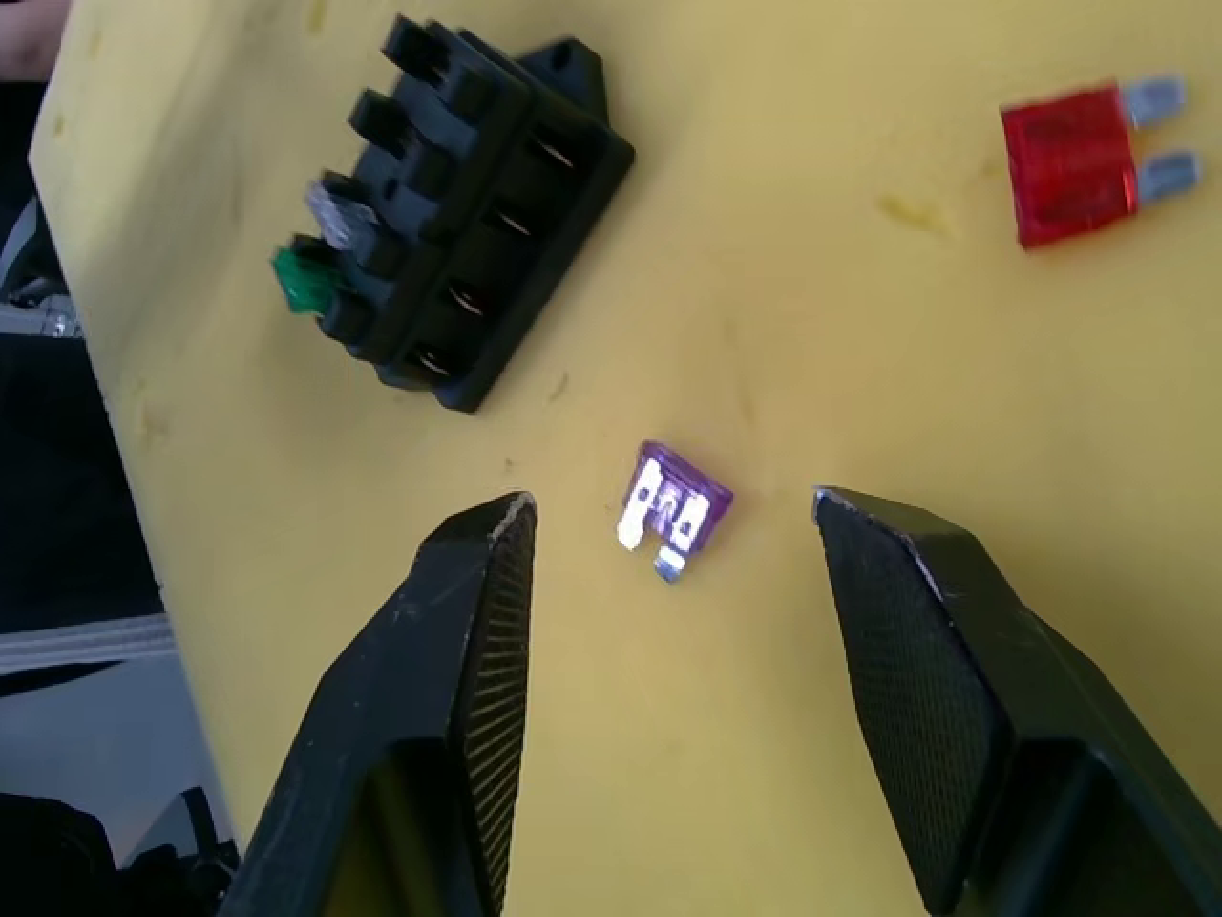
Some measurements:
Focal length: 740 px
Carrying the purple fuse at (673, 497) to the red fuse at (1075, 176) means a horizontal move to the right in the frame.
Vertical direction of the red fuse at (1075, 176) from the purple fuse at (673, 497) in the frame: up
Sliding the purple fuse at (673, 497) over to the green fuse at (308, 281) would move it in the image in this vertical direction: up.
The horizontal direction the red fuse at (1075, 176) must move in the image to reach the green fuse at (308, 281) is left.
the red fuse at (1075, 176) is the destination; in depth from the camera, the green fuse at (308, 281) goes closer
